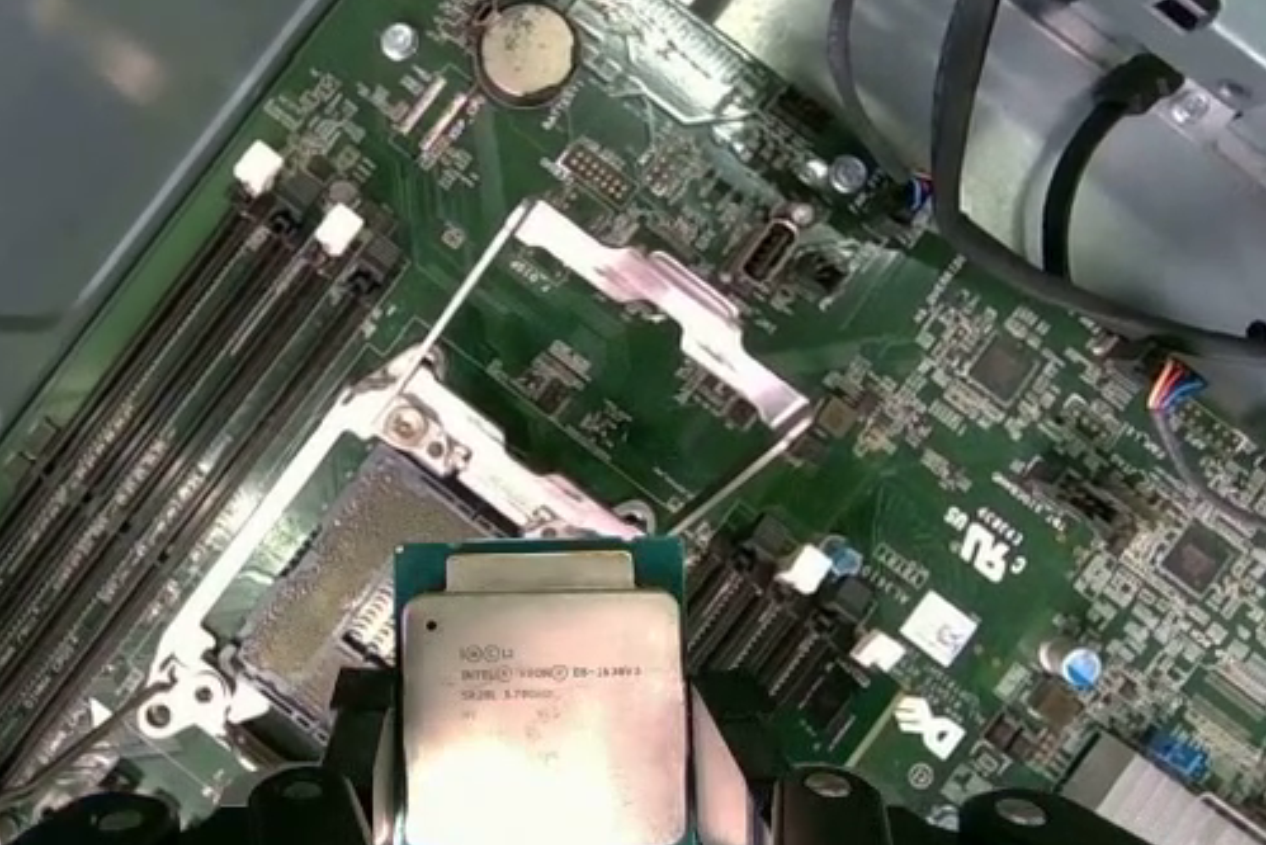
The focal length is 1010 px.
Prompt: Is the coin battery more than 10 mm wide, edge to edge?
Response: yes

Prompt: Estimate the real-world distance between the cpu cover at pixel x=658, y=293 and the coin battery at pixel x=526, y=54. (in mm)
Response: around 58 mm

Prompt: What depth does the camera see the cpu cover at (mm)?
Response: around 214 mm

